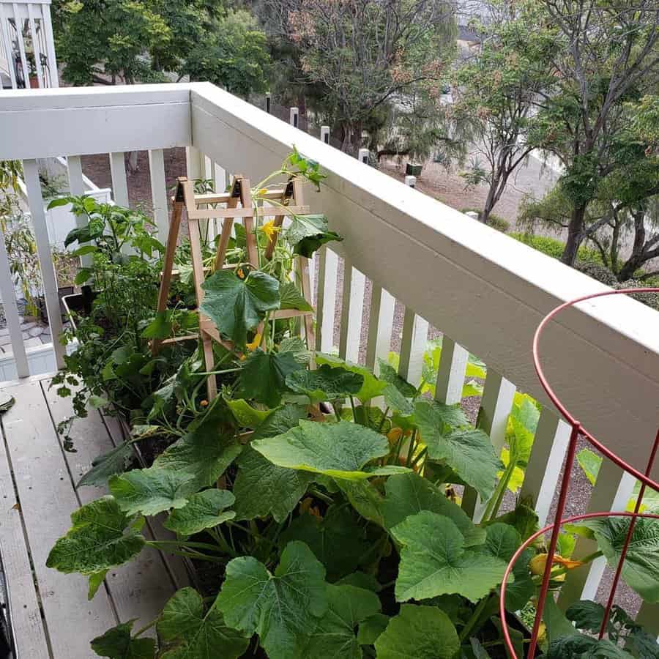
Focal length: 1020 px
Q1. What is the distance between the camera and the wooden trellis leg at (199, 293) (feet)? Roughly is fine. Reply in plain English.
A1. From the lens, the wooden trellis leg at (199, 293) is about 9 ft away.

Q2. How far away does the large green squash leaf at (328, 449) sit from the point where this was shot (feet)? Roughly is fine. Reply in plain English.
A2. From the lens, the large green squash leaf at (328, 449) is about 8 ft away.

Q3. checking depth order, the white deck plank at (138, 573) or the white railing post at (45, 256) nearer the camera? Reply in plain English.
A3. Between the white deck plank at (138, 573) and the white railing post at (45, 256), the one that comes first in depth is the white deck plank.

